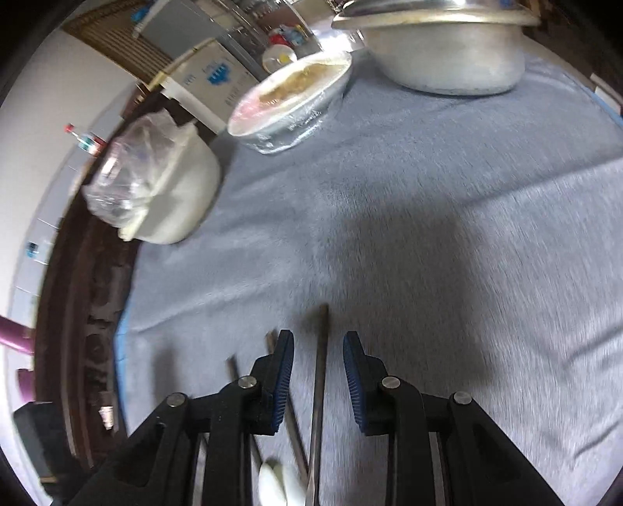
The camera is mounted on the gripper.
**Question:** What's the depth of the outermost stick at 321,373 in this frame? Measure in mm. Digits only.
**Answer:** 139

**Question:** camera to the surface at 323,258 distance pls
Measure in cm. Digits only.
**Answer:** 16.5

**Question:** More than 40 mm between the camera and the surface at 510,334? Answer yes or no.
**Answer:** yes

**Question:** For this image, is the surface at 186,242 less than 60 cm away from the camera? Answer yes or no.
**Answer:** yes

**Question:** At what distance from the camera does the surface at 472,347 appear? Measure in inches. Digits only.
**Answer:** 4.0

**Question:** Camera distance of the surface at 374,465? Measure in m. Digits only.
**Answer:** 0.102

